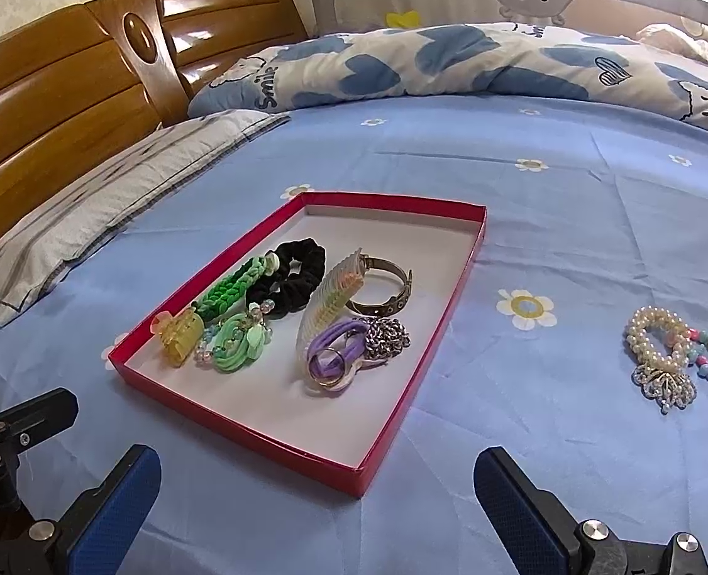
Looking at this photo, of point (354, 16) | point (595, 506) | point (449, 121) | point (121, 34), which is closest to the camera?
point (595, 506)

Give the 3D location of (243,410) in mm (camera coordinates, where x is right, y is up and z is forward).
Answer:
(-69, -76, 227)

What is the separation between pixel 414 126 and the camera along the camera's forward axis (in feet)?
2.18

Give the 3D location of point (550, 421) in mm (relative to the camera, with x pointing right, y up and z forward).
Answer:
(113, -71, 190)

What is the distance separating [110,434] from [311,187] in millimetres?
391

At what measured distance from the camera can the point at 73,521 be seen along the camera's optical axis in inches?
2.23

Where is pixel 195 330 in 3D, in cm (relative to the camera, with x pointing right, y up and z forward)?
(-12.0, -3.1, 27.7)

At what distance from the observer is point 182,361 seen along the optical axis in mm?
269

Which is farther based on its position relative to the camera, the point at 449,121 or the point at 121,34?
the point at 121,34

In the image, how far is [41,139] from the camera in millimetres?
679

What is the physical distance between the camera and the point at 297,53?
94.2 cm

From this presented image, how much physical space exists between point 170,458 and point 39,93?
3.334ft

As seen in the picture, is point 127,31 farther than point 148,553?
Yes

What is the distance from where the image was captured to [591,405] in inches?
7.56

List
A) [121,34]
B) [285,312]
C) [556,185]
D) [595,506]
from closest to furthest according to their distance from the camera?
[595,506] < [285,312] < [556,185] < [121,34]

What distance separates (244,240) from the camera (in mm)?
366

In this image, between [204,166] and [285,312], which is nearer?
[285,312]

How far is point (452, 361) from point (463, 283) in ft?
0.23

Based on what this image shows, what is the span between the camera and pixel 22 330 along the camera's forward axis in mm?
352

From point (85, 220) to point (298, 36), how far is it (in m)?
1.47

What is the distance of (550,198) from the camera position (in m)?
0.40

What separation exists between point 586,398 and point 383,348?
0.13 metres

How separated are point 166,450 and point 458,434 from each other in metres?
0.17
